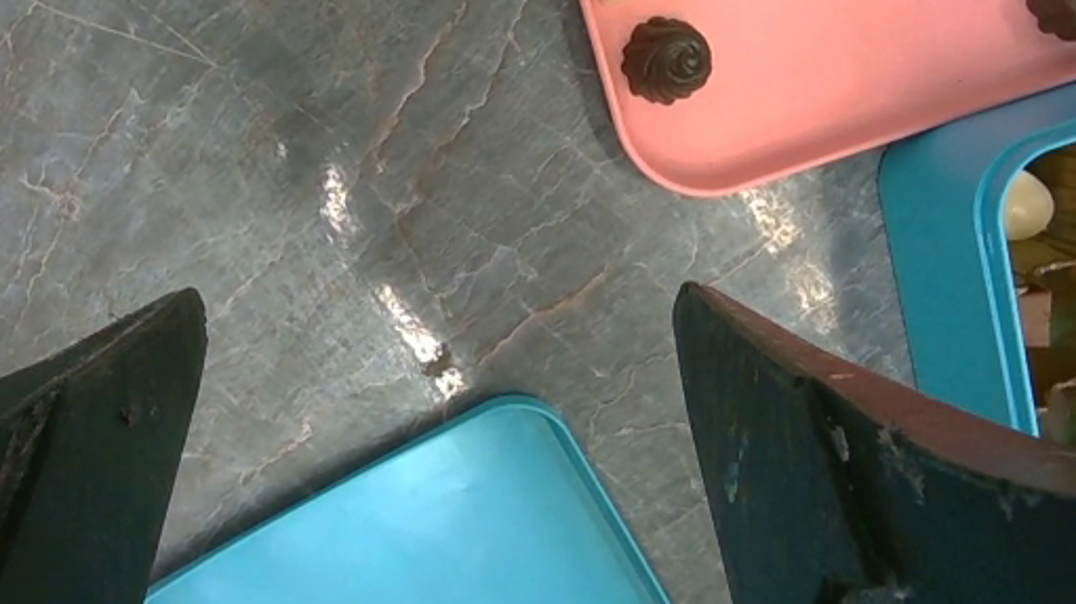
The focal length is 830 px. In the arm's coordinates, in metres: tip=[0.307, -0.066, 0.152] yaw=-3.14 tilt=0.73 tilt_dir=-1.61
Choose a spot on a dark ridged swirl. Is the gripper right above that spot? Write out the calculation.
Dark ridged swirl: at (668, 53)
Spot straight below the gripper: (430, 194)
Error right in the picture ≈ 0.077 m
Error up in the picture ≈ 0.048 m
Picture right, in the arm's axes = (cos(yaw), sin(yaw)) = (cos(-3.14), sin(-3.14)) = (-1.000, -0.002)
Picture up, in the arm's axes = (-sin(yaw), cos(yaw)) = (0.002, -1.000)
Move = error right × picture right + error up × picture up = 0.077 × (-1.000, -0.002) + 0.048 × (0.002, -1.000) = (-0.077, -0.048) m
New position = tip + move = (0.307, -0.066) + (-0.077, -0.048) = (0.230, -0.114) m
Distance to move = √((-0.077)² + (-0.048)²) = 0.091 m
Lined up (within 0.02 m)? 0.091 ≥ 0.02, so no
